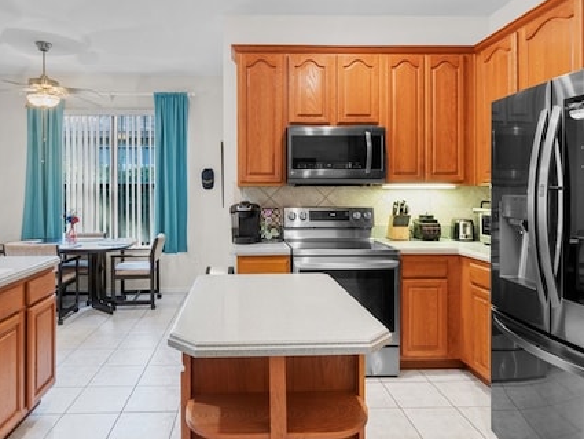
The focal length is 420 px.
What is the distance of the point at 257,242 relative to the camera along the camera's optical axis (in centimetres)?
338

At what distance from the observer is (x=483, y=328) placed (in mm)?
2920

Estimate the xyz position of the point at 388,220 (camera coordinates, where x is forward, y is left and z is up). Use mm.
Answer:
(3776, -816, -11)

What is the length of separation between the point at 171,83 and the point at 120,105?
75cm

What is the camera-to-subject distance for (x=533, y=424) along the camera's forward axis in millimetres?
1985

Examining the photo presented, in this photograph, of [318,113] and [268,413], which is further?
[318,113]

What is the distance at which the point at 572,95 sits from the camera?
1.76 meters

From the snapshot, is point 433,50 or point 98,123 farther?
point 98,123

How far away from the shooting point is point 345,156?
11.1 ft

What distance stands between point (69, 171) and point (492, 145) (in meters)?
5.06

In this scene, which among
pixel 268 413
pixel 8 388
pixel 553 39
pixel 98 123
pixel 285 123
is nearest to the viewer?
pixel 268 413

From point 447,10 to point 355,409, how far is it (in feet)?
10.8

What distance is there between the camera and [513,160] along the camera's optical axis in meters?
2.09

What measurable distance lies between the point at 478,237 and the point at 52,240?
4811 mm

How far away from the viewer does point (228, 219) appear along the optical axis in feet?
12.0

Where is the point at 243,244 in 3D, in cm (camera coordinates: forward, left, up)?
(329, 38, -19)

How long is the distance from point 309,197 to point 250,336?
259cm

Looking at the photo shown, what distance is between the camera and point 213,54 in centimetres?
454

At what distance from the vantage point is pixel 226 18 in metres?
3.44

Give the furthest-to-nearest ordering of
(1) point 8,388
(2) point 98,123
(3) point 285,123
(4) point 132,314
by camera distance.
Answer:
1. (2) point 98,123
2. (4) point 132,314
3. (3) point 285,123
4. (1) point 8,388

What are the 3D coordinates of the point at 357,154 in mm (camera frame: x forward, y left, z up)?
(3383, -503, 506)

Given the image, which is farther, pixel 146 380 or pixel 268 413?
pixel 146 380

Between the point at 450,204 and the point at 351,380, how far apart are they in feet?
8.90
